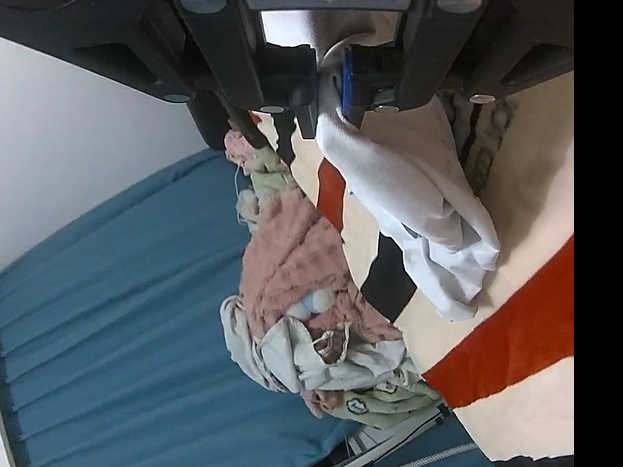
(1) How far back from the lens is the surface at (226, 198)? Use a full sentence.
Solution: Seen from the camera, the surface at (226, 198) lies at a depth of 2.31 metres.
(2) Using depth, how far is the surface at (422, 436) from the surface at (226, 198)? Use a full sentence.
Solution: The direct distance between the surface at (422, 436) and the surface at (226, 198) works out to 1.52 metres.
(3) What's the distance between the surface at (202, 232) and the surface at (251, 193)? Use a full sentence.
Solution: The segment joining the surface at (202, 232) and the surface at (251, 193) has a length of 0.39 metres.
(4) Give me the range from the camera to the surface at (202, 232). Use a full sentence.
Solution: From where the picture was taken, the surface at (202, 232) is about 2.23 metres away.
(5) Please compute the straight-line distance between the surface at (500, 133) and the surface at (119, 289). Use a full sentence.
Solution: The distance separating the surface at (500, 133) and the surface at (119, 289) is roughly 2.15 metres.
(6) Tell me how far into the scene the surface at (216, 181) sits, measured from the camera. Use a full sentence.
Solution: The surface at (216, 181) has a depth from the camera of 2.39 metres.
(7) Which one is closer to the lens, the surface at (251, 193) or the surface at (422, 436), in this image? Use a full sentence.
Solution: In the depth comparison of the surface at (251, 193) and the surface at (422, 436), the closer one is the surface at (422, 436).
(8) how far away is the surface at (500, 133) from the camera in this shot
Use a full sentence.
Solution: The range from the camera to the surface at (500, 133) is 0.30 metres.
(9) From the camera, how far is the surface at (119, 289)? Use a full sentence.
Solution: Looking through the camera, the surface at (119, 289) is about 2.15 metres away.
